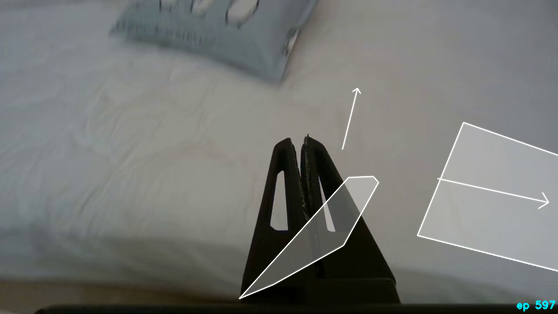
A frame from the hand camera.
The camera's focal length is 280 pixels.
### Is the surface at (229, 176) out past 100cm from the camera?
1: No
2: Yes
1

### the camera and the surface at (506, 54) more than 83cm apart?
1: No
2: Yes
1

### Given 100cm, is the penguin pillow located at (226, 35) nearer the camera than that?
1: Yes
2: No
1

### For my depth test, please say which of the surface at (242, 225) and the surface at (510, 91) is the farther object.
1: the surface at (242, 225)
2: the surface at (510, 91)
2

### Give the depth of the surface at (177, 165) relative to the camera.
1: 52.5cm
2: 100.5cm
1

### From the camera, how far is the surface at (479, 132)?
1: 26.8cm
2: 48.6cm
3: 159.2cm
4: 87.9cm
2

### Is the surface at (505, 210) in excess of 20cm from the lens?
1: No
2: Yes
2

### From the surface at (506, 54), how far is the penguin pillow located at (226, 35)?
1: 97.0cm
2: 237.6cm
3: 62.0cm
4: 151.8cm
3

